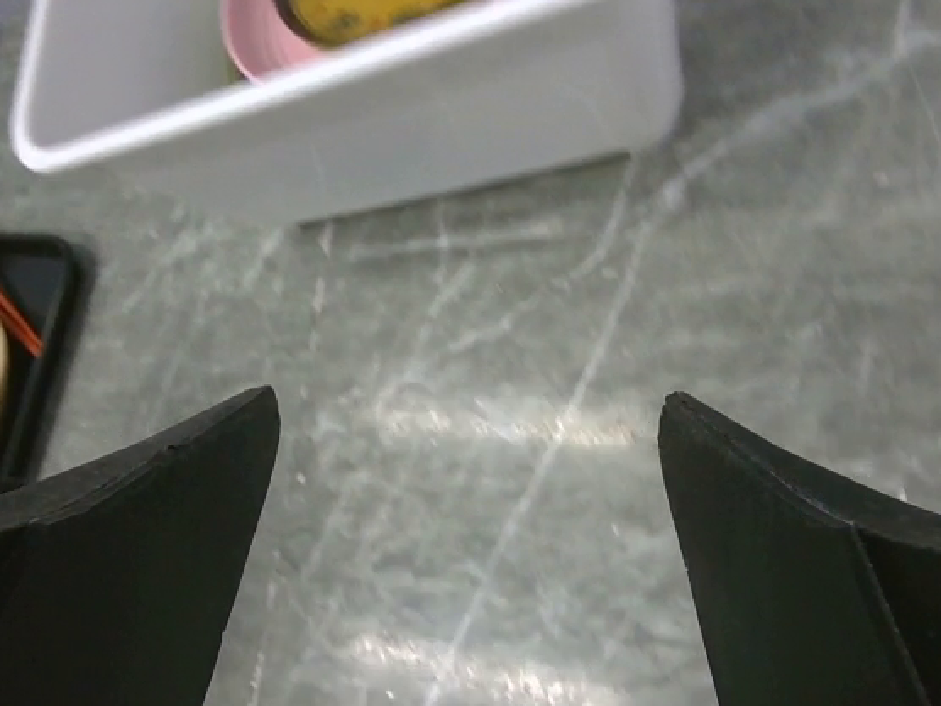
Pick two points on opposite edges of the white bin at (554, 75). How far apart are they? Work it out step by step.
True size: about 34.4 cm
Opposite edges: (21, 72), (679, 72)
Apparent size = 679 - 21 = 658 px
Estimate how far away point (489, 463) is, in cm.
37.3
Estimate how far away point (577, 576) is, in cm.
33.9
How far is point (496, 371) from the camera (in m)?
0.385
